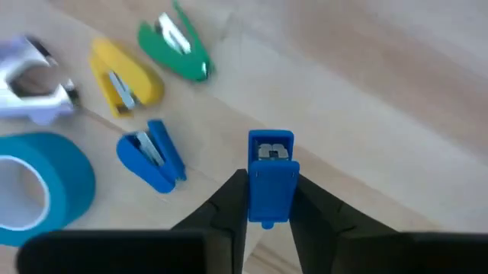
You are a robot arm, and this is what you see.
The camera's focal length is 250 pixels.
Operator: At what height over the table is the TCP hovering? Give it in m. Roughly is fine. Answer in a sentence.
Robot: I'd estimate 0.04 m.
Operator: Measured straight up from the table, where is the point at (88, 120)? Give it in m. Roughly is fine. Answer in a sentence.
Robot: It's 0.00 m up.
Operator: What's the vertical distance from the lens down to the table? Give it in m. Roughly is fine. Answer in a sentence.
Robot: The camera is at 0.14 m.
